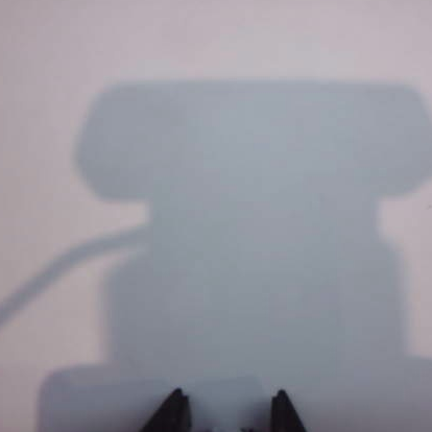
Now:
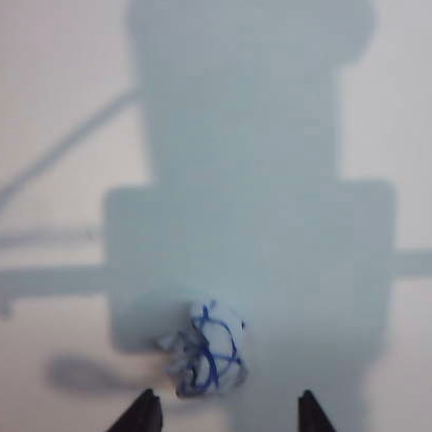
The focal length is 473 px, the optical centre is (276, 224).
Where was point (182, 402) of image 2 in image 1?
out of view
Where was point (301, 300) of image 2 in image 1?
out of view
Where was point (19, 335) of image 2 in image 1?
out of view
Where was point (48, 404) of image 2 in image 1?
out of view
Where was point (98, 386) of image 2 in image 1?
out of view
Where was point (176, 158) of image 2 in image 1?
out of view
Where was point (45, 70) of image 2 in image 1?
out of view
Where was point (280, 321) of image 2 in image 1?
out of view
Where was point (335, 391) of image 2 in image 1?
out of view
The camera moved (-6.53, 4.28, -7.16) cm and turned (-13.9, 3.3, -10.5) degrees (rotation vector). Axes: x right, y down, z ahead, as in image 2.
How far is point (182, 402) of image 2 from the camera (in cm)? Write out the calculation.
Same point in image 1: out of view, so can't triangulate
Estimated depth ≈ 19.5 cm
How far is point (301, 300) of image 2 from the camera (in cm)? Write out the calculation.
Same point in image 1: out of view, so can't triangulate
Estimated depth ≈ 19.4 cm
